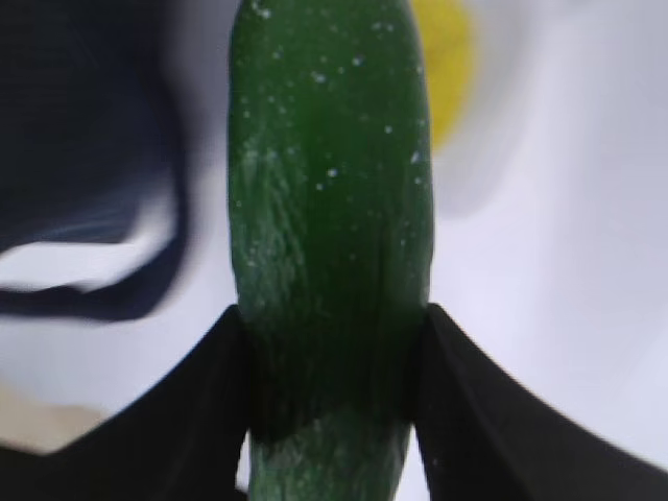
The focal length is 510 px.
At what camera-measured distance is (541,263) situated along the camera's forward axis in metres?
0.217

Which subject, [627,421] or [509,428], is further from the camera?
[627,421]

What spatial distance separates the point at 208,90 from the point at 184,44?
0.023 meters

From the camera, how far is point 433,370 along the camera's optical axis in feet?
0.313

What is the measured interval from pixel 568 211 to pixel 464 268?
4.9 cm

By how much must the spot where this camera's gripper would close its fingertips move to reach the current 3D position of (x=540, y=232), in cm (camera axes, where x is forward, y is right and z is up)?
(9.2, 8.6, 2.5)

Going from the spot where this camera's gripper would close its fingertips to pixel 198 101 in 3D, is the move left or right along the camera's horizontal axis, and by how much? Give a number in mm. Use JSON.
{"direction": "left", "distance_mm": 65}

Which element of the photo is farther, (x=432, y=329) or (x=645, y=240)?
(x=645, y=240)

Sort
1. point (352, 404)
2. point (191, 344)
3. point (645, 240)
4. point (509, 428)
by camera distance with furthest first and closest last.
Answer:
1. point (191, 344)
2. point (645, 240)
3. point (352, 404)
4. point (509, 428)

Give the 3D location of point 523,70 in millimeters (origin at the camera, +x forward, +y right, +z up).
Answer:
(194, 70, 61)

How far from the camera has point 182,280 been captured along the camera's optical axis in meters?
0.296

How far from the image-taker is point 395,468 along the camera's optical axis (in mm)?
107

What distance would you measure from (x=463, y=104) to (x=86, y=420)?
0.340 metres

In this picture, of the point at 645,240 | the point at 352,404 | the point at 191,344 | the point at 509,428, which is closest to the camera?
the point at 509,428

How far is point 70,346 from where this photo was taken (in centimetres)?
35.3

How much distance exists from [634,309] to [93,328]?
0.310 meters

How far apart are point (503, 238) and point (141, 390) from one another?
0.256m

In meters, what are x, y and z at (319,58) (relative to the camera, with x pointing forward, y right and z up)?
(0.086, -0.003, 0.029)

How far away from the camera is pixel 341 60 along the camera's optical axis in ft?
0.282

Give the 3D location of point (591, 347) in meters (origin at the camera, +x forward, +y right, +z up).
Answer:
(0.222, 0.109, -0.050)

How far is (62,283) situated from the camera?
33.4 centimetres

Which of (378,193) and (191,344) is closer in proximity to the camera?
(378,193)

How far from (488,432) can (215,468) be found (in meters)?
0.041

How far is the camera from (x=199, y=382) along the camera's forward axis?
83 mm

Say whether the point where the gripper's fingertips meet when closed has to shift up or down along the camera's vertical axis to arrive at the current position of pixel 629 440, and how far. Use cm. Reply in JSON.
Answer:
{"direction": "down", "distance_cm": 6.7}

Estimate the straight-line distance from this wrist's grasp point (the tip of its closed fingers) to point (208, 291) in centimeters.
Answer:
18.5

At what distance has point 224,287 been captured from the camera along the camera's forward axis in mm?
286
